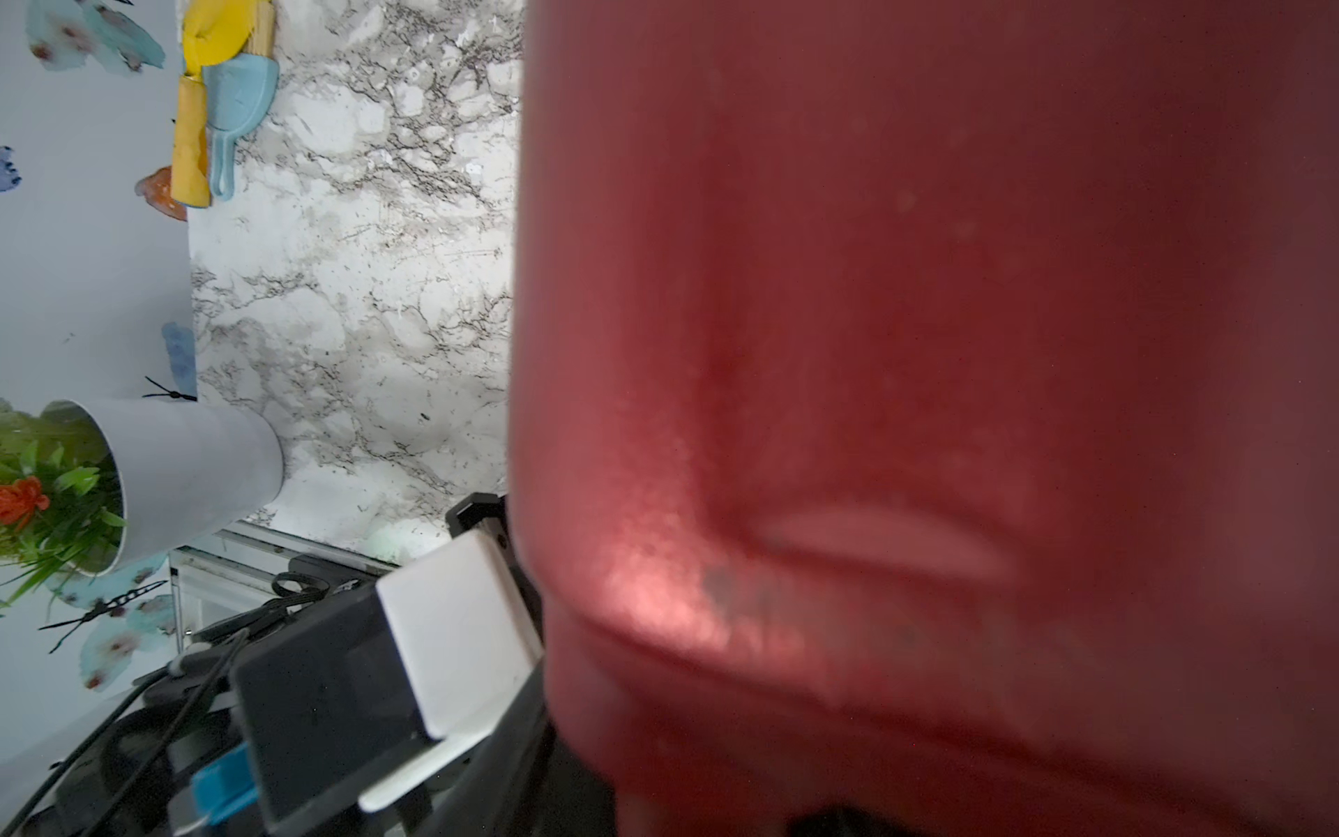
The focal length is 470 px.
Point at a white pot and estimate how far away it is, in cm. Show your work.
Location: (197, 457)
Opposite edges: (171, 401), (193, 539)
Span in pixels = √((193 − 171)² + (539 − 401)²) = 140 px
Real span ≈ 10.7 cm
Distance from the camera = focal length × real span / span in pixels = 470 × 10.7 / 140 = 35.9 cm
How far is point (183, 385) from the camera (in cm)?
50.2
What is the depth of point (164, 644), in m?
0.512
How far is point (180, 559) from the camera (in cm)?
49.9
